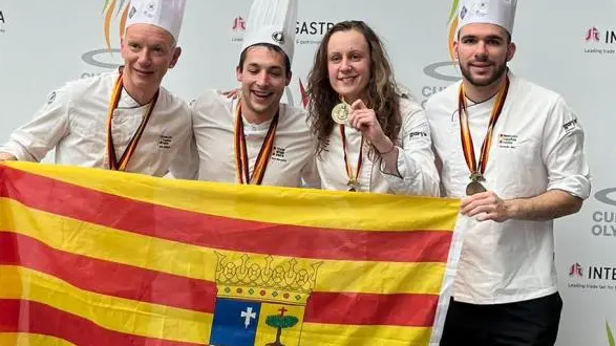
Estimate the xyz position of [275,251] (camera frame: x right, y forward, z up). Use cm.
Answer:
(-10, 274, -25)

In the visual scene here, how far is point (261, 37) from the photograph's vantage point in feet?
9.75

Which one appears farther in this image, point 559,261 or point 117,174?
point 559,261

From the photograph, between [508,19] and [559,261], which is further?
[559,261]

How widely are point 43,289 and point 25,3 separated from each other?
4.82ft

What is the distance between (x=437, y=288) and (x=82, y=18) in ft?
6.53

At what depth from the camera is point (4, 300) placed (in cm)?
282

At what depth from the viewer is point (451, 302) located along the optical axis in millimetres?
2942

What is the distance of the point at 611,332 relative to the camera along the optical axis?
12.1ft

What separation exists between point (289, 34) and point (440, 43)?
2.91ft

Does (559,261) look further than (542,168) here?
Yes

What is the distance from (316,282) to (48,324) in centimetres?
89

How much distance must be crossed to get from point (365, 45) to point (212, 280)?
0.90 meters

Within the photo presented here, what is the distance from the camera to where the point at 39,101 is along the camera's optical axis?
377 cm

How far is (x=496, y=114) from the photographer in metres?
2.86

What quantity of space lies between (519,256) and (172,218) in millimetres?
1130

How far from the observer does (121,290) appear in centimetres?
279

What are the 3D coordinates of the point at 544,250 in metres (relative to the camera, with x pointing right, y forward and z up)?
(0.77, 2.86, -0.25)

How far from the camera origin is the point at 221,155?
3054 millimetres

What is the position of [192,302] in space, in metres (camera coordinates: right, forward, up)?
(-0.37, 2.76, -0.41)

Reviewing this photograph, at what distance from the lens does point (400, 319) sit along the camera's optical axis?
2690mm
